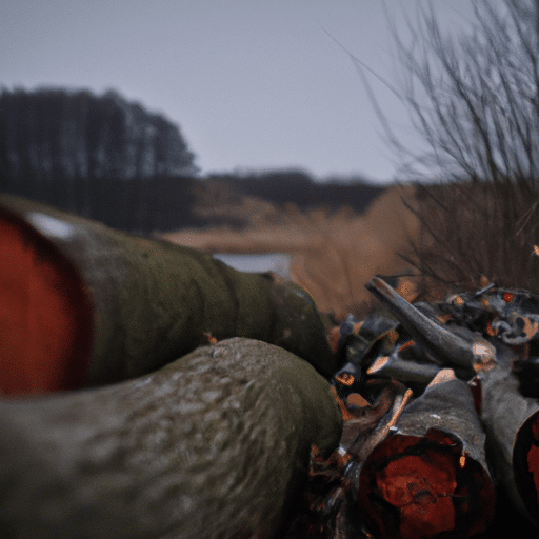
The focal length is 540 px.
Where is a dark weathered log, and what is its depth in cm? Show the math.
Pixel: (437, 333)
Edge pixels: (366, 286), (491, 367)
Apparent size = √((491 - 366)² + (367 - 286)²) = 149 px
Real size ≈ 60.0 cm
Depth = focal length · real size / apparent size = 540 · 60.0 / 149 = 217.4 cm
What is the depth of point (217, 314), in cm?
187.5
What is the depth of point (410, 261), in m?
2.408
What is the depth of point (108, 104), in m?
1.835
